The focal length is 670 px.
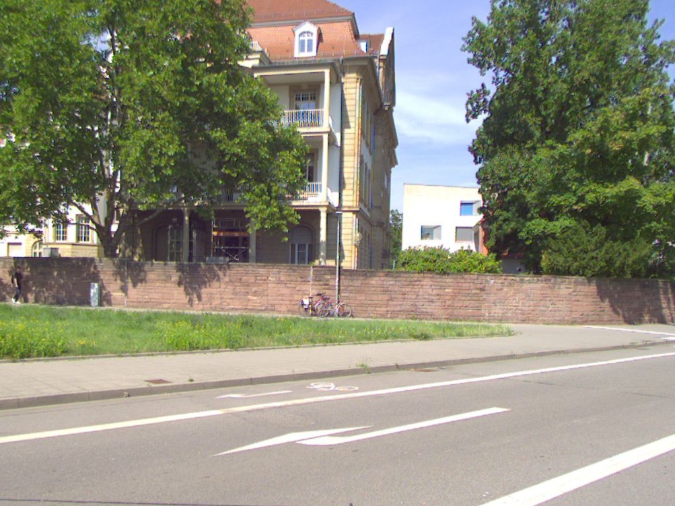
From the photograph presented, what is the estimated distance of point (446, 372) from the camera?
538 inches

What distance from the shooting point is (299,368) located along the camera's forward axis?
12.2 metres

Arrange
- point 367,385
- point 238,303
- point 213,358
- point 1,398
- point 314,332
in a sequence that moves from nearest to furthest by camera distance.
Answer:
point 1,398 → point 367,385 → point 213,358 → point 314,332 → point 238,303

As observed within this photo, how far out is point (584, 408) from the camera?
9550 millimetres

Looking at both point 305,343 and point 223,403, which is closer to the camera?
point 223,403

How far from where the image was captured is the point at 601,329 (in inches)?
1144

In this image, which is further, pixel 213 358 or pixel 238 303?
pixel 238 303

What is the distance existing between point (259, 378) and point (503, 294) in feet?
76.0

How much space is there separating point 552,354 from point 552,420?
34.1 feet

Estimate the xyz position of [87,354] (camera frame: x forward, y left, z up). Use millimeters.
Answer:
(11917, 4671, -1814)

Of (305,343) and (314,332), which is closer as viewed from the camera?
(305,343)

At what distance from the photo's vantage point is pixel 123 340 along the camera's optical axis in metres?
13.9

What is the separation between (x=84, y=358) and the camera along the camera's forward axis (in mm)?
11653

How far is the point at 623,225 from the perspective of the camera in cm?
4082

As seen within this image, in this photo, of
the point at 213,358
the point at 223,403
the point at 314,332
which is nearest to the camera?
the point at 223,403

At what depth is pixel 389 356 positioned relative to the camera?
48.8 feet

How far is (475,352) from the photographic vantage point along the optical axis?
16763mm

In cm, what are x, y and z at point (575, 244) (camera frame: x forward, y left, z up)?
(3437, -1134, 33)

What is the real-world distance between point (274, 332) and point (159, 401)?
9.01m

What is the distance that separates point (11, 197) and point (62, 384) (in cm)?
2159

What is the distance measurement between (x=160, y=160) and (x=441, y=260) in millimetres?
13447

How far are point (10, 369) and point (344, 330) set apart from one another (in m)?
11.1

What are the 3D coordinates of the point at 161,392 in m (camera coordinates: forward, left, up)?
(9.62, 2.61, -2.00)
